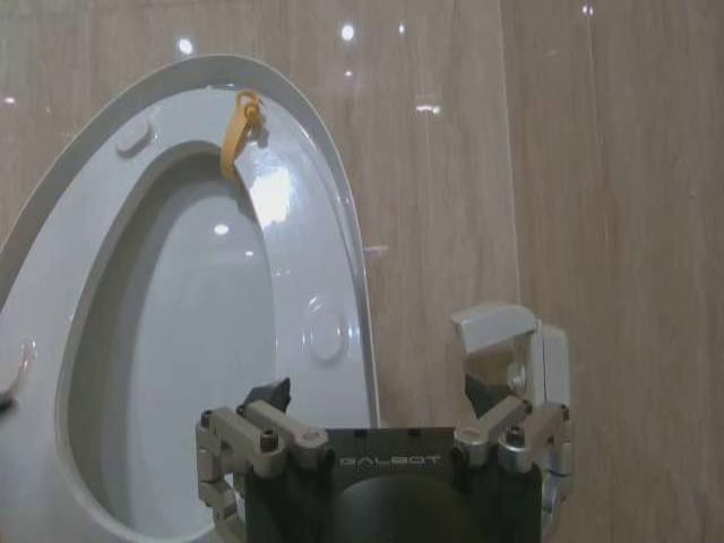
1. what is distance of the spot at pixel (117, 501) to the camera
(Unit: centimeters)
34.3 centimetres.
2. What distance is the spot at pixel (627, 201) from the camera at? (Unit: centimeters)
46.7 centimetres.
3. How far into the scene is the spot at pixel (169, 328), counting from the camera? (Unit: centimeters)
38.7 centimetres.
